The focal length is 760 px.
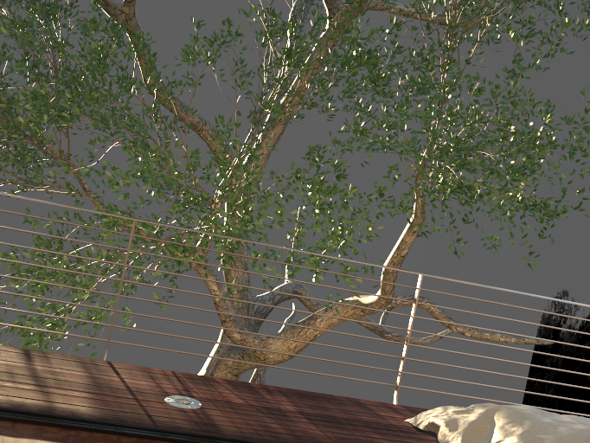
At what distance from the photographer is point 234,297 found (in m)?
12.4

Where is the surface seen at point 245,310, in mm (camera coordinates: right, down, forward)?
(-786, 1414, 12426)

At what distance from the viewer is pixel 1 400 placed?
3308 mm

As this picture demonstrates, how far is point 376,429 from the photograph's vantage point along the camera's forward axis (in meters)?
3.90

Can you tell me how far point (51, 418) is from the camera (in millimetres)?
3218

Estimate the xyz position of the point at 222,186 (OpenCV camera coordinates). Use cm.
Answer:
(-65, -32, 704)

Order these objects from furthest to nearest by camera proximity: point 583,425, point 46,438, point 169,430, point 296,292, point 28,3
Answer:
point 296,292, point 28,3, point 169,430, point 46,438, point 583,425

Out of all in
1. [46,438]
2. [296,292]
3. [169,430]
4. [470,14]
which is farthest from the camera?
[296,292]

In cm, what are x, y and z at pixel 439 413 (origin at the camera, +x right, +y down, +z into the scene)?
(48, 63, 254)

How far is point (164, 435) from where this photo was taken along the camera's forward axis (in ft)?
10.7

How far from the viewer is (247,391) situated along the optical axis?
13.5 feet

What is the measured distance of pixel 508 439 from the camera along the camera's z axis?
223 centimetres

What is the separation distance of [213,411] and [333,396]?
890 mm

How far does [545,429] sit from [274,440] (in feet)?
4.90

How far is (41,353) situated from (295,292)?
379 inches

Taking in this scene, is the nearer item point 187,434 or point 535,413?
point 535,413

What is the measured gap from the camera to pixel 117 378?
12.8ft

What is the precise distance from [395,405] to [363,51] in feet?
13.8

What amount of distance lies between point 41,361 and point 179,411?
2.72 feet

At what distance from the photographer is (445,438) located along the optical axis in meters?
2.40

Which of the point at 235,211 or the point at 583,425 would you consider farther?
the point at 235,211

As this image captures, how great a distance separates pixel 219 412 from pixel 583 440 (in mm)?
1907
